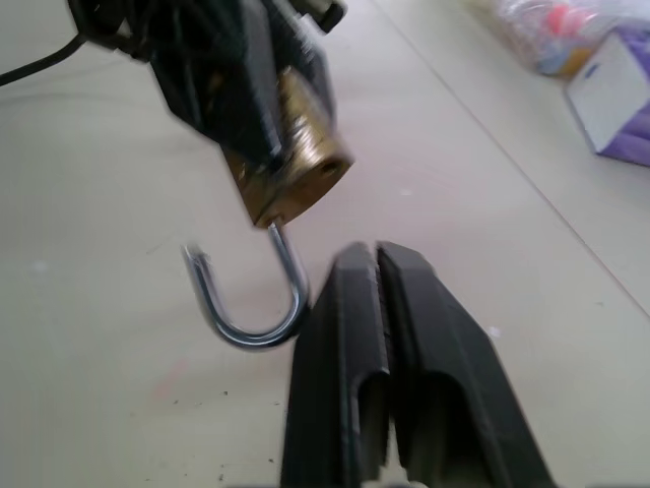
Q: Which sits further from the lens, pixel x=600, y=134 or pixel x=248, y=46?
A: pixel x=600, y=134
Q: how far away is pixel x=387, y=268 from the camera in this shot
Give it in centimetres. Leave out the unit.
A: 7.8
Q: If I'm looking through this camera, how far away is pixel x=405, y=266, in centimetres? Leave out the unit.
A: 7.8
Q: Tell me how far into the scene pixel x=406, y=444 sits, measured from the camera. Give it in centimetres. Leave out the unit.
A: 6.7
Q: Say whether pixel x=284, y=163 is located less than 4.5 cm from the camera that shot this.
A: no
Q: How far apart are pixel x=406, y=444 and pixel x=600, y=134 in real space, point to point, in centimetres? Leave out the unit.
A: 32.7
